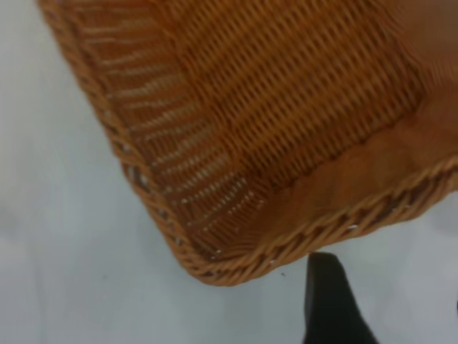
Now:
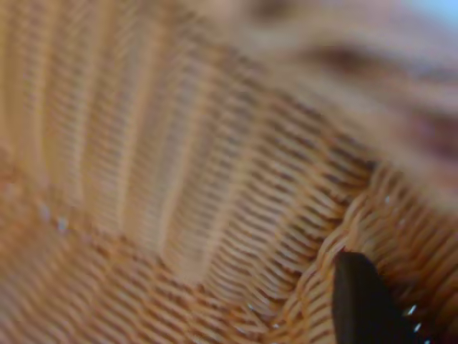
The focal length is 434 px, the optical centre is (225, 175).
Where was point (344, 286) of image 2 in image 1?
on the gripper
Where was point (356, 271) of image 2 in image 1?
on the gripper
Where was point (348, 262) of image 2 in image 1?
on the gripper
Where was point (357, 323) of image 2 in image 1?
on the gripper
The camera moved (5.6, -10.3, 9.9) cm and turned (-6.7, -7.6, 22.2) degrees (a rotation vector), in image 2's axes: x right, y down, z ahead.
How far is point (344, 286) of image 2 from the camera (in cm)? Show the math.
In image 1: it moves with the camera, so can't triangulate
Depth ≈ 10.9 cm
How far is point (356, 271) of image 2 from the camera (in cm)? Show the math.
In image 1: it moves with the camera, so can't triangulate
Depth ≈ 11.0 cm
